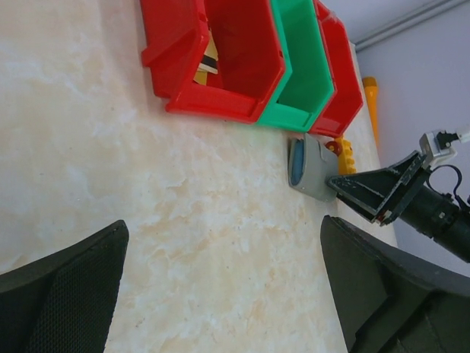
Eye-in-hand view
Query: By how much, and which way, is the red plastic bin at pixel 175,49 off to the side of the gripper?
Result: 4.5 cm to the left, approximately.
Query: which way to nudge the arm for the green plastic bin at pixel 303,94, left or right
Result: Hmm, right.
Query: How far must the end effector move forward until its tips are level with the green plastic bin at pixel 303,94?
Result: 29.7 cm from the fingertips.
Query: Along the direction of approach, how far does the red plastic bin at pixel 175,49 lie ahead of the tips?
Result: It's 17.5 cm.
